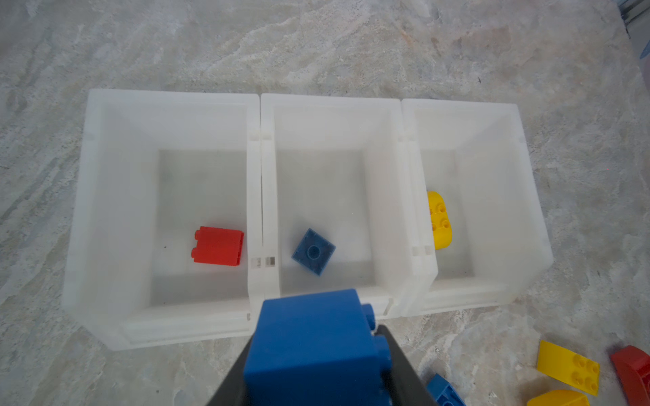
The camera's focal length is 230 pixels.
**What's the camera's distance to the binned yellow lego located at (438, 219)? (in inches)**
10 in, roughly.

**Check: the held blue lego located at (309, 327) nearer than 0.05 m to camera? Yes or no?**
No

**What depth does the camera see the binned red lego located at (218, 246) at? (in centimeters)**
It's roughly 22 cm from the lens.

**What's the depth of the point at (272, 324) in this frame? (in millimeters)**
Roughly 78 mm.

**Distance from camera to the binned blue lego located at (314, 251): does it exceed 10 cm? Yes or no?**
Yes

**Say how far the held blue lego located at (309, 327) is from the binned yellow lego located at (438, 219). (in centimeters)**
22 cm or so.

